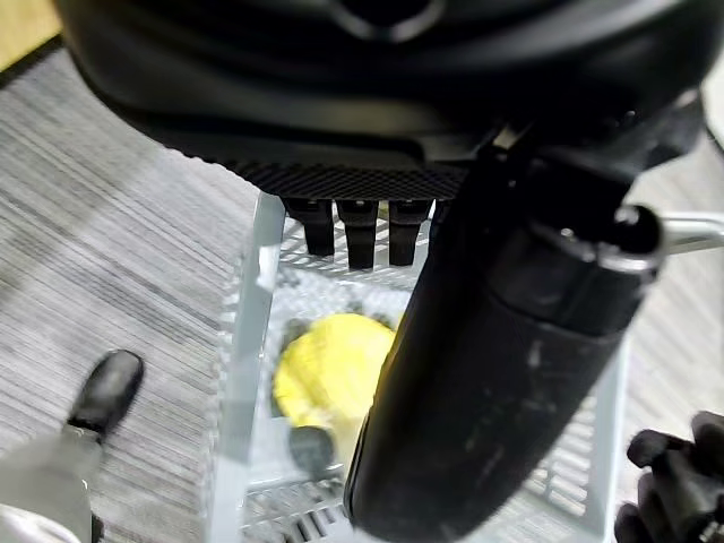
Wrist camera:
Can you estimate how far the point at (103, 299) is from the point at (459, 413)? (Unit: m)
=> The distance separating the point at (459, 413) and the point at (103, 299) is roughly 0.641 m.
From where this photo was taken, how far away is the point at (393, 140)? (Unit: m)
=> The point at (393, 140) appears at a camera distance of 0.053 m.
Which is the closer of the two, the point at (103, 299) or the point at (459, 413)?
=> The nearer to the camera, of the point at (103, 299) and the point at (459, 413), is the point at (459, 413).
